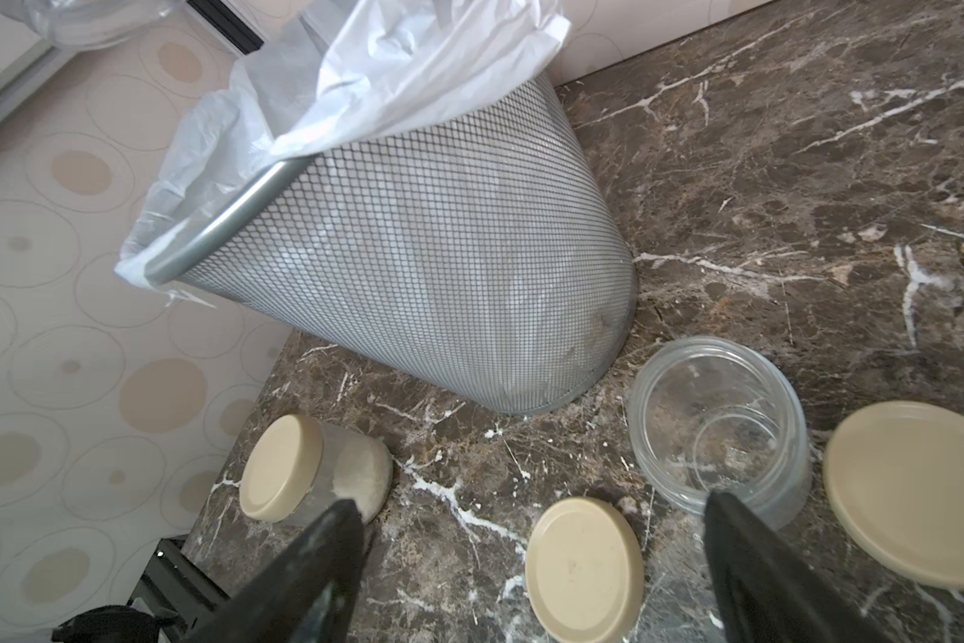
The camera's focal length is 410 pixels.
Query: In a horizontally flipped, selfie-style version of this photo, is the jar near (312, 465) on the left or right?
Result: Right.
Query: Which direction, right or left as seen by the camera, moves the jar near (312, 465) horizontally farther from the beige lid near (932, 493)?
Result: Left.
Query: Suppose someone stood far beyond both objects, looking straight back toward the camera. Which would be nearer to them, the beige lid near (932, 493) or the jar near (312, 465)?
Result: The jar.
